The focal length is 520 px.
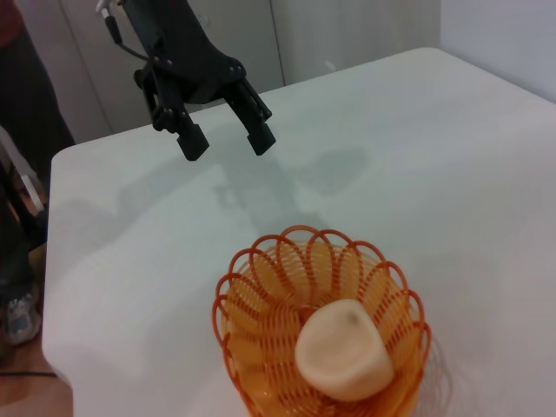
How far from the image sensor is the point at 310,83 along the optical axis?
2.655ft

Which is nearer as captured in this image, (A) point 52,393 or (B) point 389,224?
(B) point 389,224

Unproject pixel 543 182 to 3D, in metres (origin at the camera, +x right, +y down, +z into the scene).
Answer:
(0.258, -0.028, 0.528)

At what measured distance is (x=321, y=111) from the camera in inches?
28.50

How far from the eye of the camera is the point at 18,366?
56.31 inches

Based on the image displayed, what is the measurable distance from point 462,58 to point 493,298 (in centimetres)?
53.3

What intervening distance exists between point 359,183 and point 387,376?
11.06 inches

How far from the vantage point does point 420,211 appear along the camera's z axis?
51.3 centimetres

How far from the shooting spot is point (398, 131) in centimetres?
64.9

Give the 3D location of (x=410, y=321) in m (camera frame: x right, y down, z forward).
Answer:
(0.081, 0.071, 0.338)

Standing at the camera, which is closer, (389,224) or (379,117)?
(389,224)

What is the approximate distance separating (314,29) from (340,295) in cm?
144.6

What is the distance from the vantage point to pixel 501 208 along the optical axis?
19.77 inches

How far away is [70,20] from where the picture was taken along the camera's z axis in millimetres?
1833

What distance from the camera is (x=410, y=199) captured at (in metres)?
0.53

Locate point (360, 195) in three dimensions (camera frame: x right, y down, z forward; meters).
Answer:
(0.080, -0.015, 0.548)

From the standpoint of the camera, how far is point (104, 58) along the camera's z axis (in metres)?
1.93

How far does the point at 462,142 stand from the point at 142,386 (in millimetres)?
432

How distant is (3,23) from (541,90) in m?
1.18

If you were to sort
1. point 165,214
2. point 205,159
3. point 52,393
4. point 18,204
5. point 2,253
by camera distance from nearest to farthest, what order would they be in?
point 165,214 < point 205,159 < point 52,393 < point 2,253 < point 18,204

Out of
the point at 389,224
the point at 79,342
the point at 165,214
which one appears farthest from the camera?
the point at 165,214

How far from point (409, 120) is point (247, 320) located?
40.0 cm

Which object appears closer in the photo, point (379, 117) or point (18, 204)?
point (379, 117)
